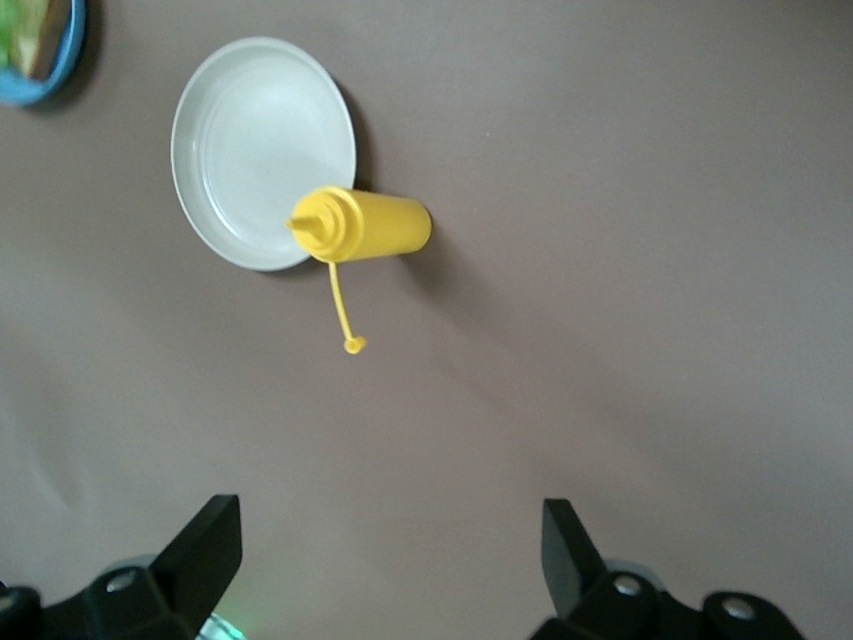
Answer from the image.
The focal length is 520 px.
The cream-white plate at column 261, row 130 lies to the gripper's left.
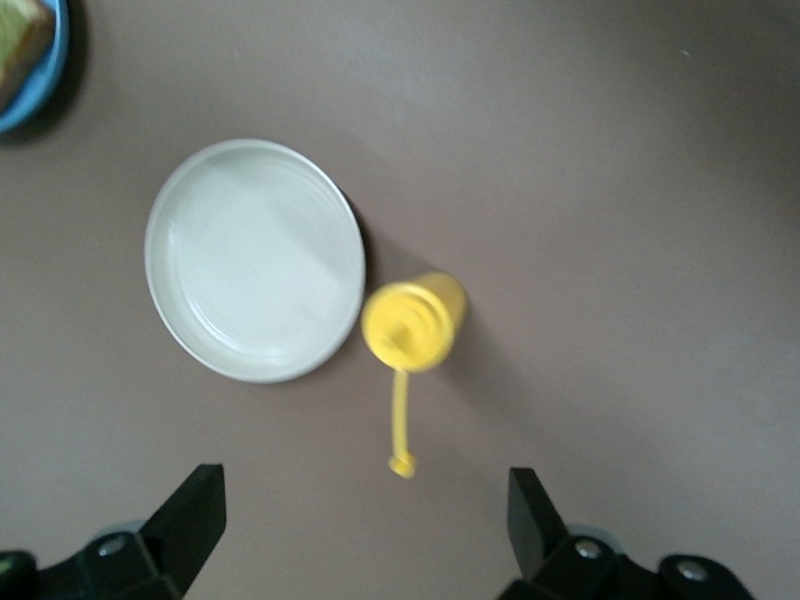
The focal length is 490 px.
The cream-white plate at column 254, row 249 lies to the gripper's left.
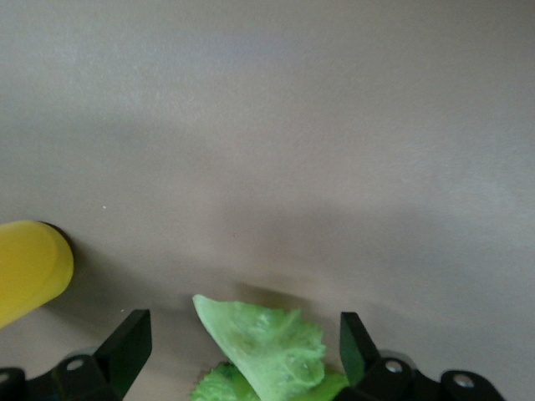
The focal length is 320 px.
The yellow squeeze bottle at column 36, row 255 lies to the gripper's left.
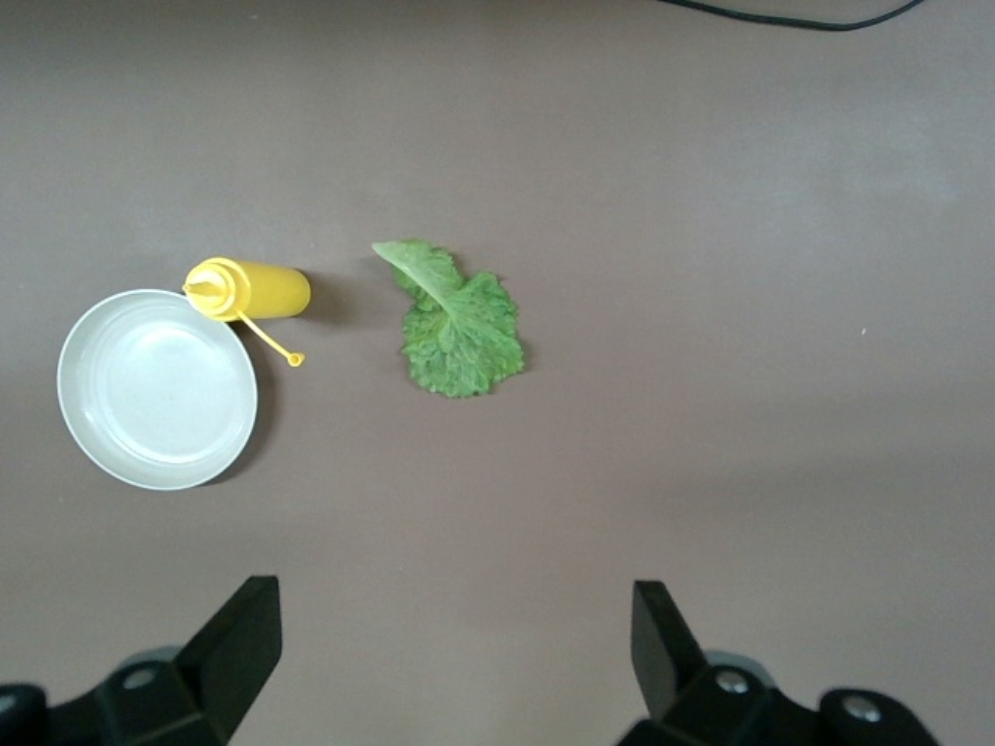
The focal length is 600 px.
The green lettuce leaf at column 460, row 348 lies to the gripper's left.
